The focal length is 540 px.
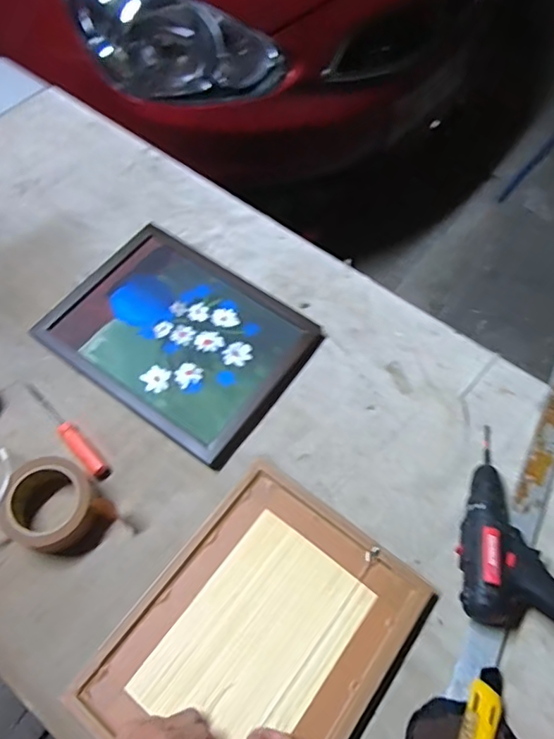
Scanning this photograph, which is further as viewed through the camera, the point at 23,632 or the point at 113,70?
the point at 113,70

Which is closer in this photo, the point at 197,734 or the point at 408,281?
the point at 197,734

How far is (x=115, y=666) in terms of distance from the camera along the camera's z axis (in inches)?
22.22

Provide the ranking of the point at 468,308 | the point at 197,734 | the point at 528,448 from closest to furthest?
the point at 197,734
the point at 528,448
the point at 468,308

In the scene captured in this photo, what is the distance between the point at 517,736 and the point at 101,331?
0.70 meters

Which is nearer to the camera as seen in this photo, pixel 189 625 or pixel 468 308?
pixel 189 625

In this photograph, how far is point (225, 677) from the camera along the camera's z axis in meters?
0.57

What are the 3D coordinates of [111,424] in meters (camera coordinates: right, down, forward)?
(-0.223, 0.073, 0.718)

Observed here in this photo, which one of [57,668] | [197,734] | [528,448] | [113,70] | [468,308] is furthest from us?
[468,308]

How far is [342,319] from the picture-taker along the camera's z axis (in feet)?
2.63

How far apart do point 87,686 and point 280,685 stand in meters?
0.20

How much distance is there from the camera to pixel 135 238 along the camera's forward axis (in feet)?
2.79

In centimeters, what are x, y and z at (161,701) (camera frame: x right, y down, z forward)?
(-11.8, 34.1, 54.9)

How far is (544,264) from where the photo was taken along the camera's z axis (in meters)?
1.79

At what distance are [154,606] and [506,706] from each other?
15.45 inches

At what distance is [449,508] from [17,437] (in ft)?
1.86

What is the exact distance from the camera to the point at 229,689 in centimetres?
56.1

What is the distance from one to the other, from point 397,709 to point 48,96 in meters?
1.15

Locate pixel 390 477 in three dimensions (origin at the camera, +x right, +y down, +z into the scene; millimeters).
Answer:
(148, 140, 694)

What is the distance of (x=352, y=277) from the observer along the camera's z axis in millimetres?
834

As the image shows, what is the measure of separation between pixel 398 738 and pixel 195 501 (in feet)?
1.09

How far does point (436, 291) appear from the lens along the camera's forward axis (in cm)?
176.5

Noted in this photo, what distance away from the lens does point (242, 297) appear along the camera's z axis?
0.80 metres
